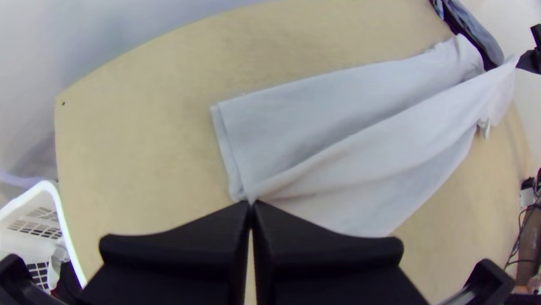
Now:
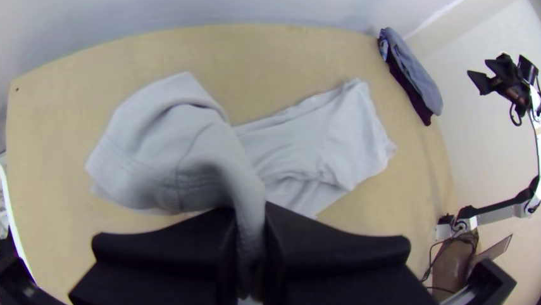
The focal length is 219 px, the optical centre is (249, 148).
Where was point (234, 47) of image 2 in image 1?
[300, 19]
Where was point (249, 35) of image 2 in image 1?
[311, 6]
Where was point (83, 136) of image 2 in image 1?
[146, 138]
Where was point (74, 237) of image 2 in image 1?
hidden
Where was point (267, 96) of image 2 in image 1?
[351, 64]
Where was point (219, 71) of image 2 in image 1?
[292, 44]
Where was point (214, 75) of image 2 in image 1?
[288, 50]
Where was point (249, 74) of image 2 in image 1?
[325, 44]
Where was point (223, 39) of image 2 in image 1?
[285, 14]
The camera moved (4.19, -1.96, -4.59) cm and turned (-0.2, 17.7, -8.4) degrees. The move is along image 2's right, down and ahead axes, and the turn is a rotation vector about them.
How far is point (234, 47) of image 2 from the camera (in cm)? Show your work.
Match in image 1: (300, 19)
Lens distortion: too large to triangulate
Depth by eye ≈ 35.9 cm
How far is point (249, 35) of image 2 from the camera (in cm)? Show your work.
Match in image 1: (311, 6)
Lens distortion: too large to triangulate
Depth by eye ≈ 37.8 cm
